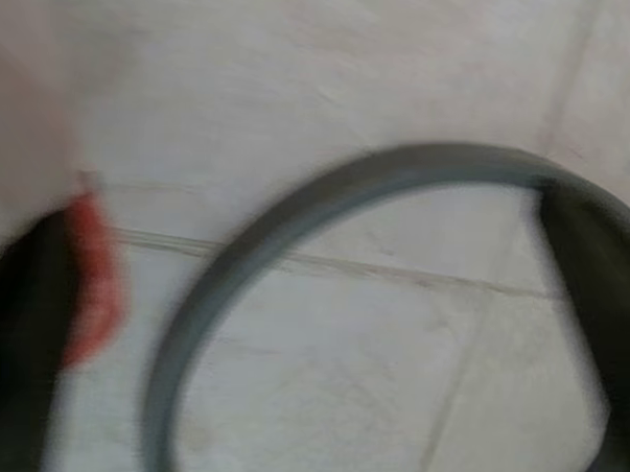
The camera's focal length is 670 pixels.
> Measure how far the surface at (109,203) and the surface at (432,205) are from each other. (in mm)
125
> Which one is more in the foreground, the surface at (203,97) or the surface at (555,149)?
surface at (203,97)
> I'm wondering how far the surface at (627,97) is from the surface at (180,273). (in mm)
191
> What is the depth value of the surface at (432,205)? (in mm)
274
> If I'm looking through this camera, how far away is the surface at (407,108)? (in mm)
254
